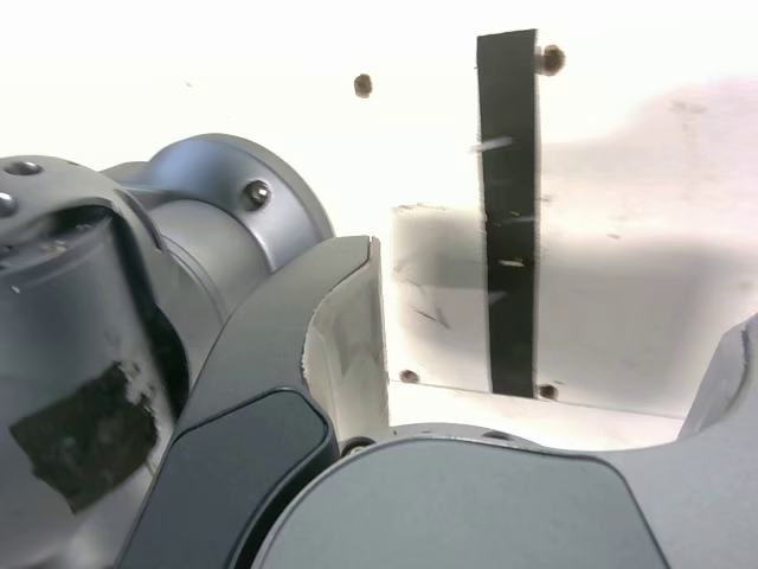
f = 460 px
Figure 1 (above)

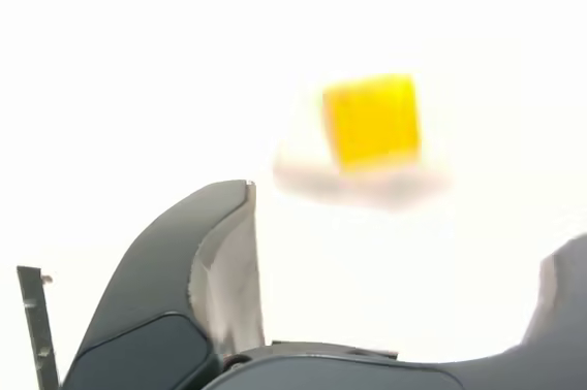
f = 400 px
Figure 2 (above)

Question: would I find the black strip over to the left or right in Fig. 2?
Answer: Left.

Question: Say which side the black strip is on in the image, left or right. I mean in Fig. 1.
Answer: Right.

